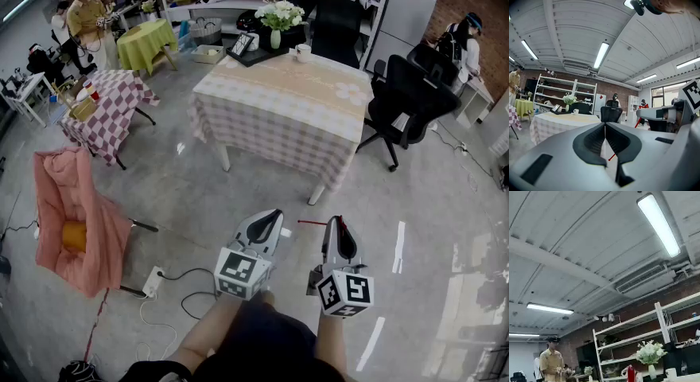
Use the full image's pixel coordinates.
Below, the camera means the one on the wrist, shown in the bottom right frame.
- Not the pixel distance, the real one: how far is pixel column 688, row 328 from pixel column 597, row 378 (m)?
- ~2.91 meters
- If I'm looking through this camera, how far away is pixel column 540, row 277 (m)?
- ~2.85 meters
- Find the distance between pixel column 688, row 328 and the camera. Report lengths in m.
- ~2.39 meters
